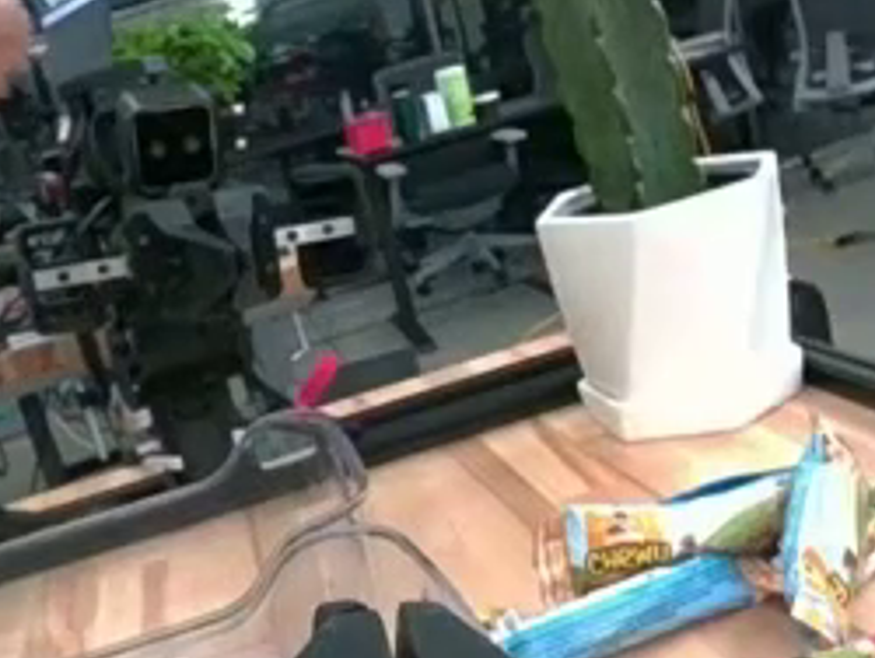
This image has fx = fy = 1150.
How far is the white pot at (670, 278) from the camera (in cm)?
67.1
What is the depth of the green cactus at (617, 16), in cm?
62.2
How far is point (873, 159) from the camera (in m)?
5.060
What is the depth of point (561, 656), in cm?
44.8
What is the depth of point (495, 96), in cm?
449.4
